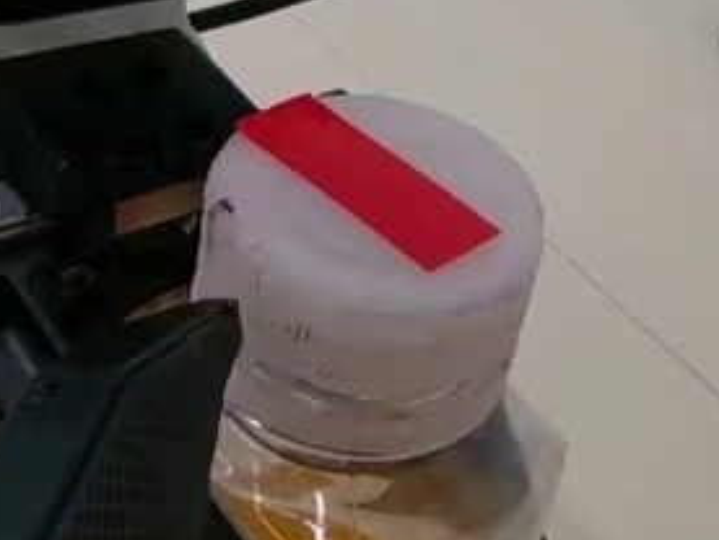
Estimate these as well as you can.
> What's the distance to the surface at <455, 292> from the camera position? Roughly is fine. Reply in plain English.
From where the picture was taken, the surface at <455, 292> is about 11cm away.
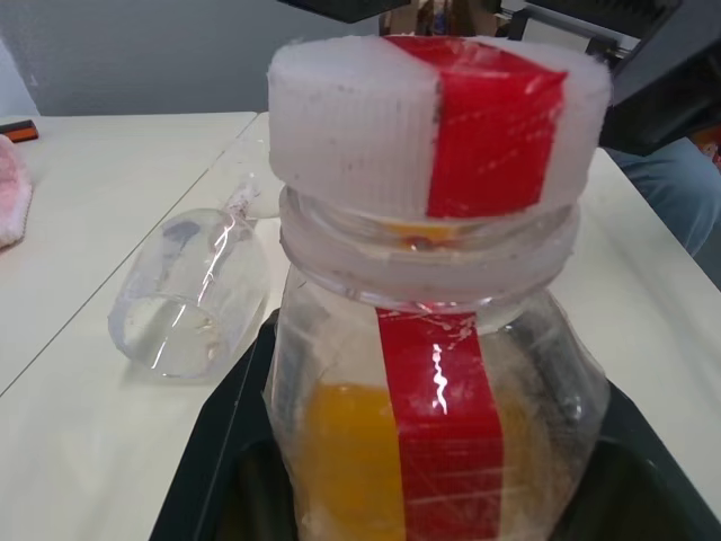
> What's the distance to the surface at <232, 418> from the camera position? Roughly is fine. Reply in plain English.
From where the picture was taken, the surface at <232, 418> is about 6cm away.
